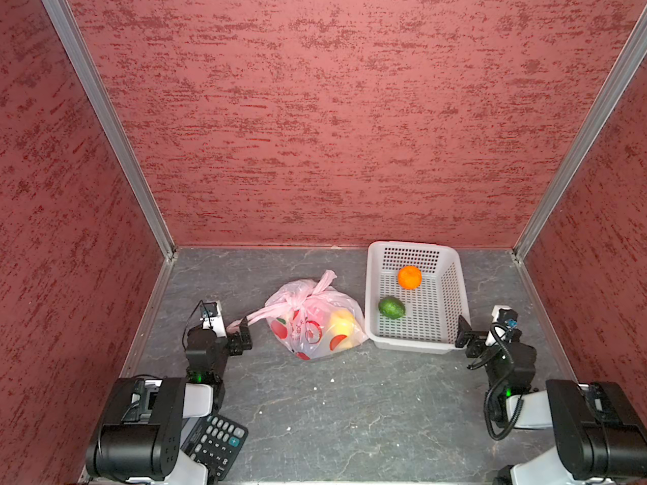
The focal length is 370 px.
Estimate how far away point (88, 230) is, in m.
0.858
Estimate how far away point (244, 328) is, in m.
0.864
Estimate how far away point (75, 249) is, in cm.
81.7
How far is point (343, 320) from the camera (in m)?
0.935
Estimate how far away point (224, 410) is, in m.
0.889
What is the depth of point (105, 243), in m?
0.934
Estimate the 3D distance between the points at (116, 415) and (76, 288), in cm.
46.9
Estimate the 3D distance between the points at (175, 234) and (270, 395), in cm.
66.5
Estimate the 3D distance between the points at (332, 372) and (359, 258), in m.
0.416
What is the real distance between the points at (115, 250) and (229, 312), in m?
0.339
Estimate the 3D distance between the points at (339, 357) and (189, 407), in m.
0.464
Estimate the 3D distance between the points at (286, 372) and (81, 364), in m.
0.473
